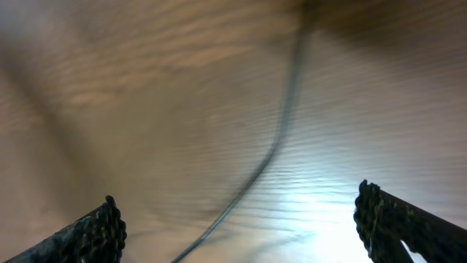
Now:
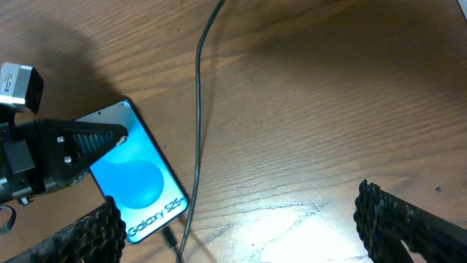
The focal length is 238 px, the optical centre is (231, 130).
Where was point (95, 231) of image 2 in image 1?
on the gripper
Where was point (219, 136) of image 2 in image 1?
[318, 121]
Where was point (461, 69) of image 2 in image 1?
out of view
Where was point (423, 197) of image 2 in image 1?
out of view
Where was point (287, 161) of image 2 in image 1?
[421, 172]
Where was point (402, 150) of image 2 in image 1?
out of view
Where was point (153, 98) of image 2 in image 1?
[229, 61]
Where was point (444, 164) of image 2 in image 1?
out of view
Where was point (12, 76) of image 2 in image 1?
moved
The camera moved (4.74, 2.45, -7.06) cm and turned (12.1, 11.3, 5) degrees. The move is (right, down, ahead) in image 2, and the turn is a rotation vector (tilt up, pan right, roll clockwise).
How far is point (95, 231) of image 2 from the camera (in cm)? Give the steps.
Same point in image 1: it moves with the camera, so can't triangulate
Depth: about 8.0 cm
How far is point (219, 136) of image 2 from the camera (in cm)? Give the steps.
Same point in image 1: (318, 121)
Lens distortion: small
Without the rotation = (318, 121) rotated by (-12.1, -11.3, -5) degrees = (269, 166)
Shift in x = 269 - 219 = 50 px
Pixels from centre = 269 - 231 = 38 px
Depth = (focal length * move right - pixels from centre * move ahead) / shift = (238 * 4.74 - 38 * (-7.06)) / 50 = (1128.12 - (-268.28)) / 50 = 1396.4 / 50 = 27.9 cm
